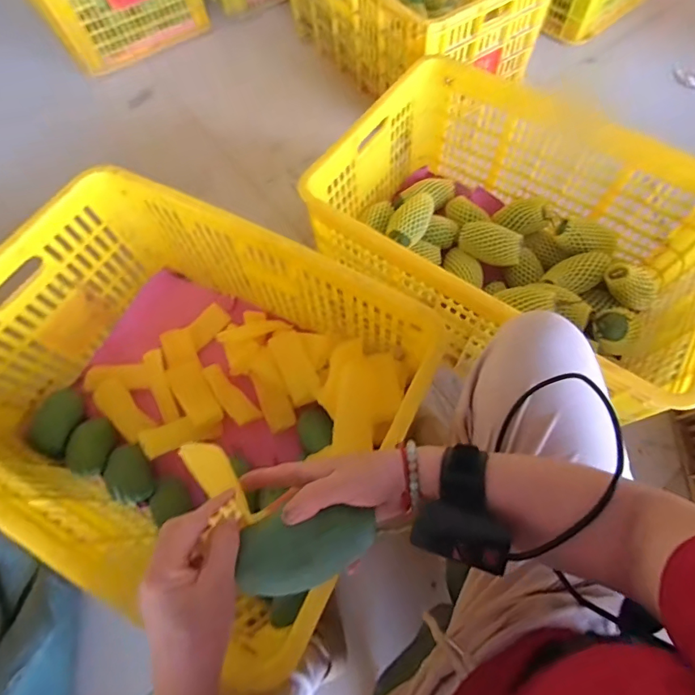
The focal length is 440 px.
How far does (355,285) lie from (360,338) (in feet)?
0.51

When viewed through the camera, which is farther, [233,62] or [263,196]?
[233,62]

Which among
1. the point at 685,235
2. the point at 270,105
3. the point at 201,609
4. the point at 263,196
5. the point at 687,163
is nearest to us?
the point at 201,609

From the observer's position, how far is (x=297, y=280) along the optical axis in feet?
2.19

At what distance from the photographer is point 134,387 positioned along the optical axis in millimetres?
836

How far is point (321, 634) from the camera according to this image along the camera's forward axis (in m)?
0.66

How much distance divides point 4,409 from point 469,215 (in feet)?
3.01

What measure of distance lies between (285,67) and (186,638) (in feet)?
4.44

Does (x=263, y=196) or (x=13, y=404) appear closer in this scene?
(x=13, y=404)

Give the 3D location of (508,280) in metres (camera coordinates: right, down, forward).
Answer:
(0.337, -0.146, 0.877)

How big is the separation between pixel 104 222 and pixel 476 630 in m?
0.77

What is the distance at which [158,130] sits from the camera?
1231 mm

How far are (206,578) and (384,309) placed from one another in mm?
367

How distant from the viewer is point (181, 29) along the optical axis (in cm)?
129.5

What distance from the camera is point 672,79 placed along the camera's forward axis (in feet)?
3.96

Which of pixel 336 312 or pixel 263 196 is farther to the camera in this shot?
pixel 263 196

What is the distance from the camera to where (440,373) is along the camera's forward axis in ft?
2.77

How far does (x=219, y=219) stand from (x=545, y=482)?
53.7cm

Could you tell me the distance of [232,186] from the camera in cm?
106.3

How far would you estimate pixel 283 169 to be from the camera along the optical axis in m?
1.07

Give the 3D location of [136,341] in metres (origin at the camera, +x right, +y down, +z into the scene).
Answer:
(-0.423, -0.023, 0.930)

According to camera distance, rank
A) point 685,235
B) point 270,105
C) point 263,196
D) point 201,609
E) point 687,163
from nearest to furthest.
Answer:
point 201,609, point 687,163, point 685,235, point 263,196, point 270,105

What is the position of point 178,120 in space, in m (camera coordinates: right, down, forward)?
(-0.483, -0.664, 1.228)
